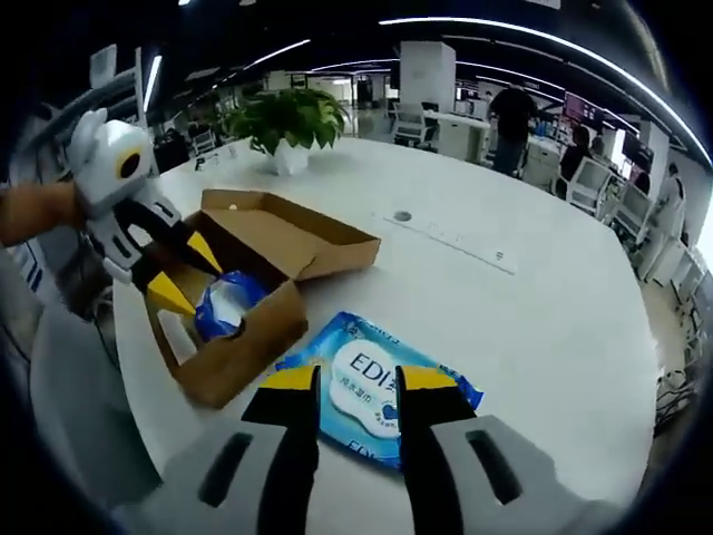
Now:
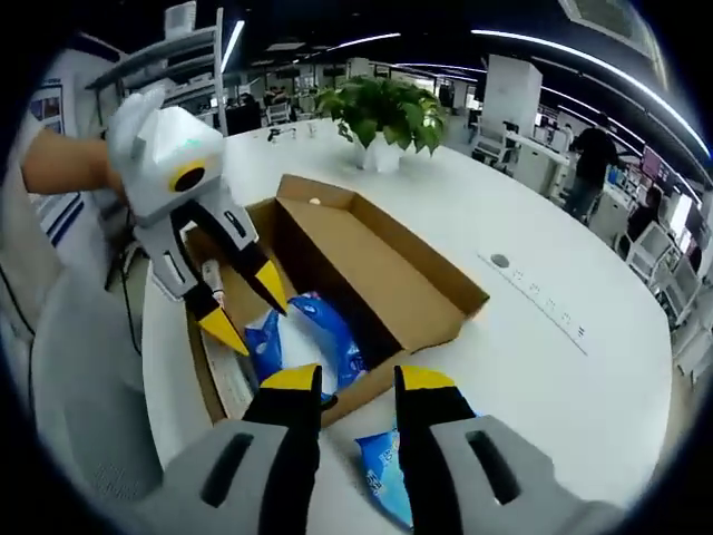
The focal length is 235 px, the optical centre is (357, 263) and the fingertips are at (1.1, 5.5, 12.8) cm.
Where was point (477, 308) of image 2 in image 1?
[369, 250]
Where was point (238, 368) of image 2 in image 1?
[185, 332]
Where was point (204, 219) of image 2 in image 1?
[140, 210]
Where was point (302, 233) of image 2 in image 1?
[221, 228]
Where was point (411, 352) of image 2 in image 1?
[297, 281]
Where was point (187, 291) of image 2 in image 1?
[134, 263]
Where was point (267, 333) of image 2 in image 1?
[205, 306]
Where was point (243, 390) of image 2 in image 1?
[189, 344]
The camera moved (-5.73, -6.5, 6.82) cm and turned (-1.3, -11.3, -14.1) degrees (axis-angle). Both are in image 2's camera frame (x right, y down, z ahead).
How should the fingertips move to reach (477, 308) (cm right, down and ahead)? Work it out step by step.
In image 1: (369, 250)
Lens distortion: too large to triangulate
Estimated depth ~ 26.0 cm
Right of the camera ~ 14.9 cm
Down from the camera ~ 5.6 cm
From the fingertips = (right, down, depth) - fingertips = (14.9, 5.6, 26.0) - (1.1, 5.5, 12.8) = (13.8, 0.1, 13.2) cm
Between the fingers? no
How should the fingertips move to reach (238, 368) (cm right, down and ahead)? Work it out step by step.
In image 1: (185, 332)
Lens distortion: too large to triangulate
Estimated depth ~ 16.8 cm
Right of the camera ~ -10.1 cm
Down from the camera ~ 9.0 cm
From the fingertips = (right, down, depth) - fingertips = (-10.1, 9.0, 16.8) - (1.1, 5.5, 12.8) = (-11.2, 3.5, 4.0) cm
Between the fingers? no
